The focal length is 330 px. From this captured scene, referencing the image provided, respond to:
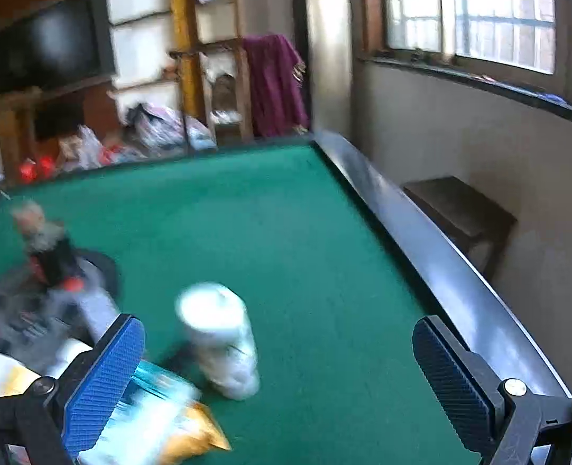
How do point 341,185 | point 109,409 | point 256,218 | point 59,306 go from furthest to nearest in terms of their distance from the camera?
point 341,185
point 256,218
point 59,306
point 109,409

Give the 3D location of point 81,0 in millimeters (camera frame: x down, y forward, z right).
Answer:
(-1481, 1368, -1310)

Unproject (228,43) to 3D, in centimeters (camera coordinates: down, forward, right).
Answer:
(-70.4, 105.5, -21.2)

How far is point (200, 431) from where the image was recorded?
15.3cm

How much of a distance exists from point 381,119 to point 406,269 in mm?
1567

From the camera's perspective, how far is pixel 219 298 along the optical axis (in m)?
0.172

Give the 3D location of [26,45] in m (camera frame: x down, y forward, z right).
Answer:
(-1.263, 1.397, -1.766)

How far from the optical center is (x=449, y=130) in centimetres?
115.8

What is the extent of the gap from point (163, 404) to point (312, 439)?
92 millimetres

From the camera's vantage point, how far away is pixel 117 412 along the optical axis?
0.438 feet

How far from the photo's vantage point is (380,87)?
1.595 metres

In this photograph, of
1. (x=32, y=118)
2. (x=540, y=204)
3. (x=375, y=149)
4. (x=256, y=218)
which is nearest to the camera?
(x=256, y=218)

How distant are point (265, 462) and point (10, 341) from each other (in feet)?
0.890

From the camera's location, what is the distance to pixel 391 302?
0.266m

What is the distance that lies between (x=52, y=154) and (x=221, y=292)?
8.409 ft

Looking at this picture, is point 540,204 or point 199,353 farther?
point 540,204

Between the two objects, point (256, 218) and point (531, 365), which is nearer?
point (531, 365)

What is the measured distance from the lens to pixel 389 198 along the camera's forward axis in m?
0.414

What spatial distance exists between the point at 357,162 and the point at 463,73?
0.883 m

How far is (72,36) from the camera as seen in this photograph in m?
1.487

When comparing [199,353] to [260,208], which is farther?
[260,208]

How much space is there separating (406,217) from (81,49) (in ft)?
7.287

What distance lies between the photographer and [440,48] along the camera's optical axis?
1.159 metres
